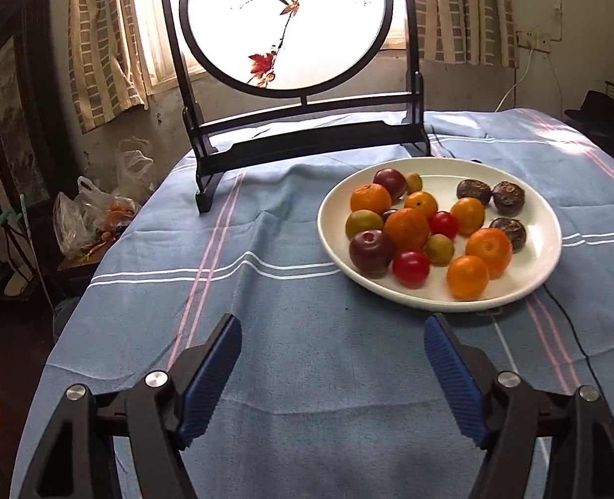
closer to camera (point (181, 217) vs point (481, 382)): point (481, 382)
point (300, 93) depth value (m): 0.40
point (308, 395) depth value (m): 0.19
nearer item, point (337, 105) vs point (434, 120): point (337, 105)
point (459, 52) z-depth (m): 0.72
point (459, 52) ↔ point (434, 120) distance (m): 0.43
